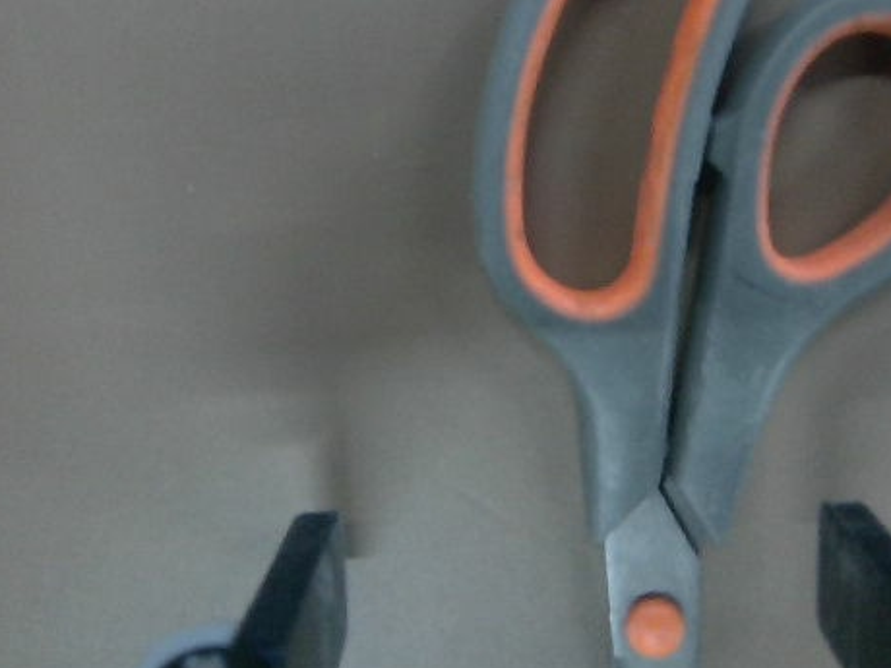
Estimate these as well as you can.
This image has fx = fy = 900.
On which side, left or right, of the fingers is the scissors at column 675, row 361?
right

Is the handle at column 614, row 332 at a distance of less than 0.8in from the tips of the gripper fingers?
Nope.

